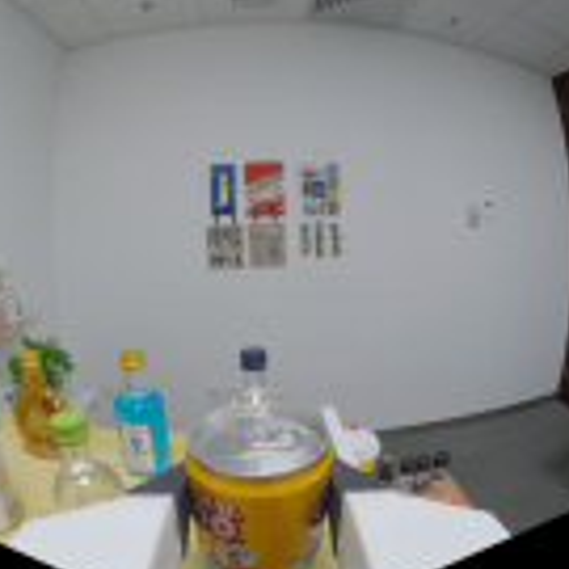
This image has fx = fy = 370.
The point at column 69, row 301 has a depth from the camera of 1.9 m.
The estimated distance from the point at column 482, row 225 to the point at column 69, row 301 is 2.5 m.
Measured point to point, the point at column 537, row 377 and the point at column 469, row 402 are 0.7 m apart.
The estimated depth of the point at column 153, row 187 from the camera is 1.8 m.
